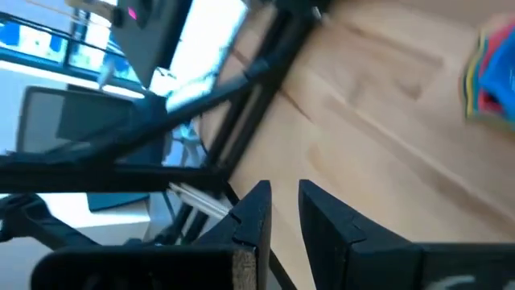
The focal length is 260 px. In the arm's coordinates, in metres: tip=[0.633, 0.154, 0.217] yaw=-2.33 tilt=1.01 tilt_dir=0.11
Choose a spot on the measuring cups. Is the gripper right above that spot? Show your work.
Measuring cups: pixel (490, 76)
Going straight down, the gripper lands at: (445, 198)
Error right in the picture ≈ 0.054 m
Error up in the picture ≈ 0.075 m
Picture right, in the arm's axes = (cos(yaw), sin(yaw)) = (cos(-2.33), sin(-2.33)) = (-0.688, -0.725)
Picture up, in the arm's axes = (-sin(yaw), cos(yaw)) = (0.725, -0.688)
Move = error right × picture right + error up × picture up = 0.054 × (-0.688, -0.725) + 0.075 × (0.725, -0.688) = (0.017, -0.091) m
Goal = tip + move = (0.633, 0.154) + (0.017, -0.091) = (0.650, 0.063) m
Distance to move = √(0.017² + (-0.091)²) = 0.093 m
Lined up (within 0.02 m)? 0.093 ≥ 0.02, so no
